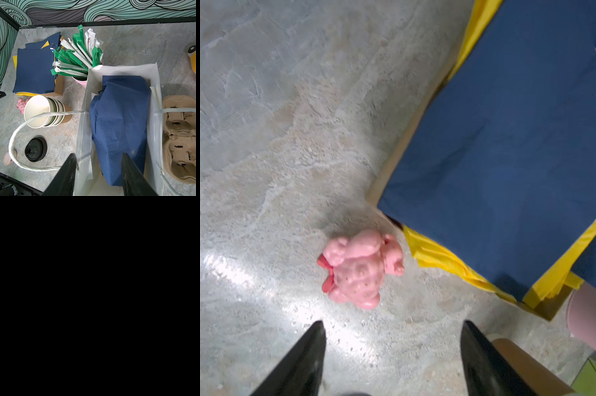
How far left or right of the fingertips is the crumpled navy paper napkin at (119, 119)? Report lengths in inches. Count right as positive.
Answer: +1.5
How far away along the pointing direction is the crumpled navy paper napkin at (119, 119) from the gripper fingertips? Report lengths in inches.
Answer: 3.2
